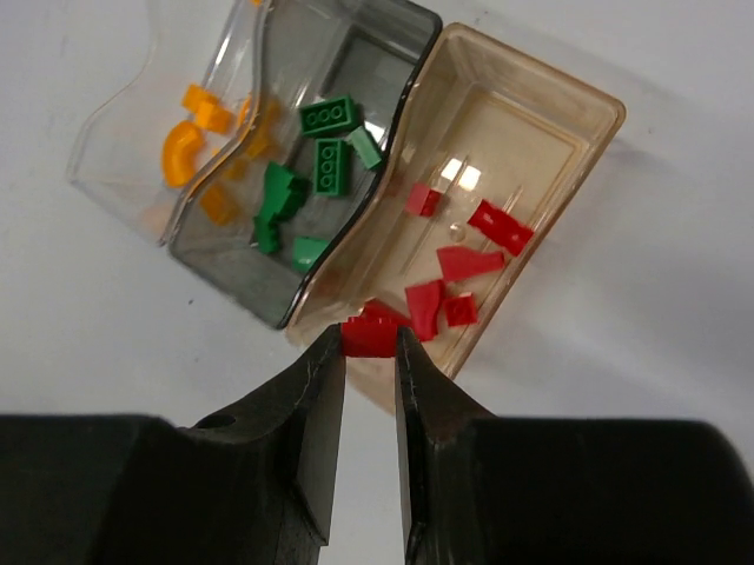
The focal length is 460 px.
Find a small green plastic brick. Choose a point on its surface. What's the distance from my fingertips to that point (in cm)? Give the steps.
Where the fingertips would meet: pixel (369, 337), depth: about 14.9 cm
Small green plastic brick: pixel (331, 117), depth: about 26.2 cm
Ahead = object depth - fingertip depth = 26.2 - 14.9 = 11.3 cm
Right of the fingertips: about -2.6 cm
Down from the fingertips: about -11.1 cm
Total distance = sqrt(ahead^2 + right^2 + down^2) = sqrt(11.3^2 + (-2.6)^2 + (-11.1)^2) = 16.1 cm
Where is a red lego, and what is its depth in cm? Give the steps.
Position in the image: (490, 220)
Edges: (476, 211), (524, 244)
Size in the image = sqrt((524 - 476)^2 + (244 - 211)^2) = 58 px
Physical size: about 3.1 cm
Distance from the camera = focal length * physical size / size in the image = 460 * 3.1 / 58 = 24.6 cm
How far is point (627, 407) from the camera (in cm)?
24.2
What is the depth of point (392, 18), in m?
0.217
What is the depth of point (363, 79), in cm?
26.5
